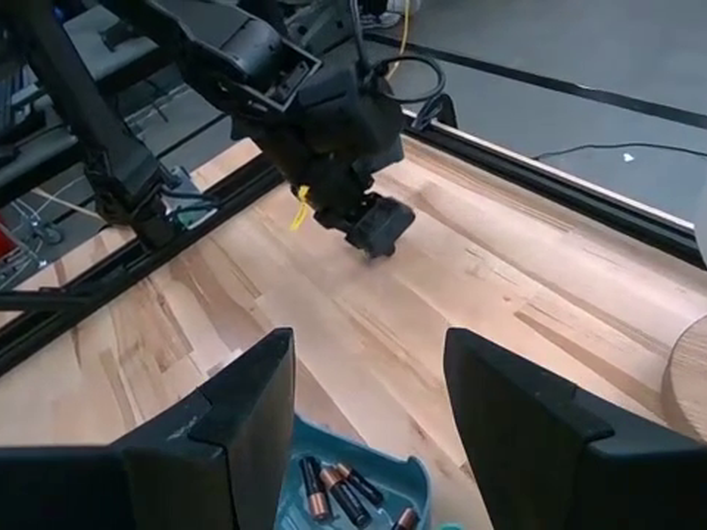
- Along the approach direction, how far must the gripper still advance to reach the teal bin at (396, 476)?
A. 36.4 cm
B. 19.0 cm
C. 9.9 cm
D. 69.9 cm
- B
- How much up or down, in end-effector terms, separates the jaws' aim from the teal bin?
A. 22.5 cm up
B. 22.5 cm down
- B
- Horizontally speaking, is the teal bin right of the tool tip?
A. Yes
B. No
- A
